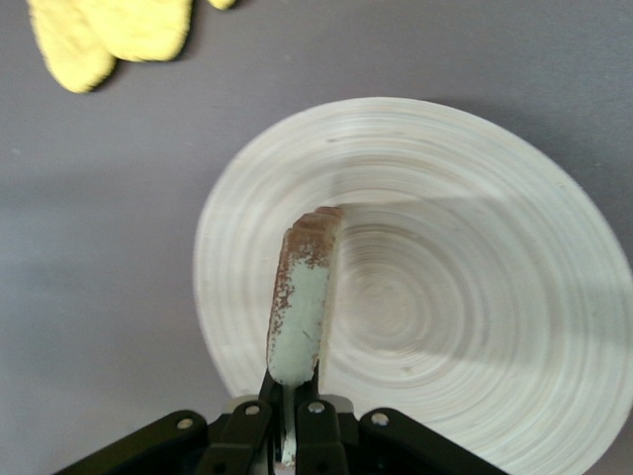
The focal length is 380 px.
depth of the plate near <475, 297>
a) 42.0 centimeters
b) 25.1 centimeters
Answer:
b) 25.1 centimeters
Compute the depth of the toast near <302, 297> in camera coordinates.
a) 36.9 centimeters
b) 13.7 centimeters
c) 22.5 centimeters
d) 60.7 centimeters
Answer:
b) 13.7 centimeters
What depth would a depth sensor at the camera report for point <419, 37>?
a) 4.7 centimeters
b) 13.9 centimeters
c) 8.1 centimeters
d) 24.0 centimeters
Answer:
d) 24.0 centimeters
